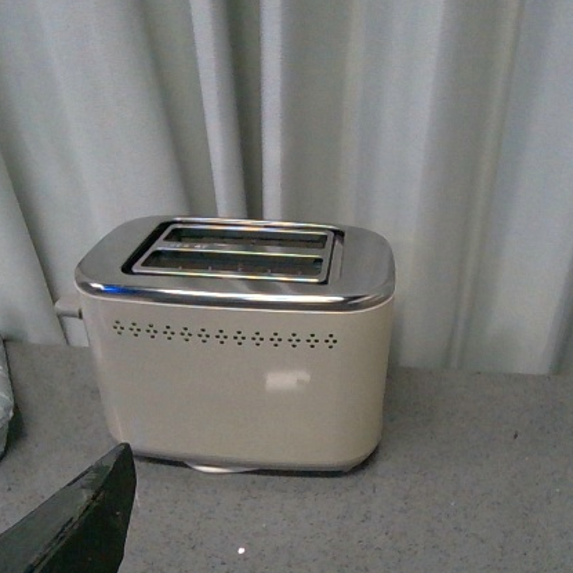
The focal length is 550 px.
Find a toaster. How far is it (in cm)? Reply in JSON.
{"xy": [238, 332], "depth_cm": 39.9}
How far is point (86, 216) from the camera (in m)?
0.601
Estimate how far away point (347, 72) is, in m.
0.526
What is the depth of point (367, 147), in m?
0.560
